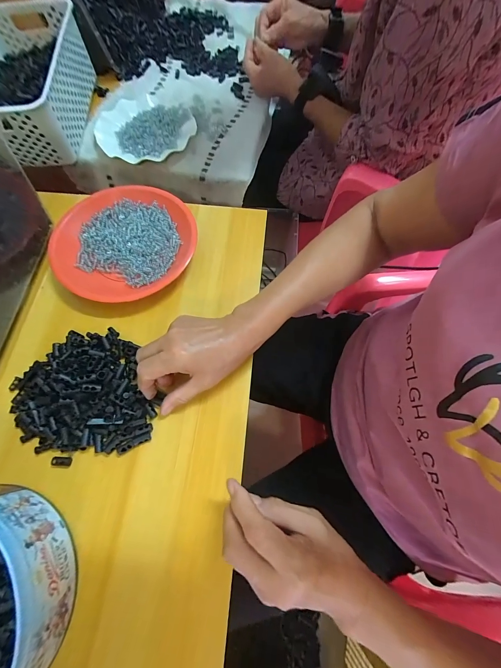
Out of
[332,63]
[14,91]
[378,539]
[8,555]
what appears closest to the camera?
[8,555]

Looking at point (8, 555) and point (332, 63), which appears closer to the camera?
point (8, 555)

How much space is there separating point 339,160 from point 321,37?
0.28m

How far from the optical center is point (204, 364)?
11.56 inches

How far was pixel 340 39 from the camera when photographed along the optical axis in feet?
1.93

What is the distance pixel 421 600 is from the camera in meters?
0.32

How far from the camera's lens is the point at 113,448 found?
307mm

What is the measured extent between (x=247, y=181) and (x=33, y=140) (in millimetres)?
370

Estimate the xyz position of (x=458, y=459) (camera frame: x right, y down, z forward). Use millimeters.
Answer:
(139, 84, 189)

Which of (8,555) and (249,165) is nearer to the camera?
(8,555)

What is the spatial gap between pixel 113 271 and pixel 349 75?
539 mm

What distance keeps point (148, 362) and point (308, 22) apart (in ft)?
2.36

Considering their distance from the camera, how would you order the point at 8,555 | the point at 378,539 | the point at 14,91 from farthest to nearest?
the point at 14,91 > the point at 378,539 > the point at 8,555

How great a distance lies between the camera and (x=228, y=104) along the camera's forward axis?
0.60 meters

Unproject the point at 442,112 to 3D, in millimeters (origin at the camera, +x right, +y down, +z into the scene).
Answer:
(314, -362, 462)

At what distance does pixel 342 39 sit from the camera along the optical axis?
1.931 feet

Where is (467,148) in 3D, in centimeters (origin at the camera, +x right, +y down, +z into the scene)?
(17.5, -15.0, 22.8)

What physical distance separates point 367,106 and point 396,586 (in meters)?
0.65

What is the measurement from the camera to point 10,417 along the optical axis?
1.056 feet

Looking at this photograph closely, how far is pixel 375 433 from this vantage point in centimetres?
31.2

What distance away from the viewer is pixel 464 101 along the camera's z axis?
1.462 ft

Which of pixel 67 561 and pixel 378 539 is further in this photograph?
pixel 378 539

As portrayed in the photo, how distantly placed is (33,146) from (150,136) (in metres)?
0.20
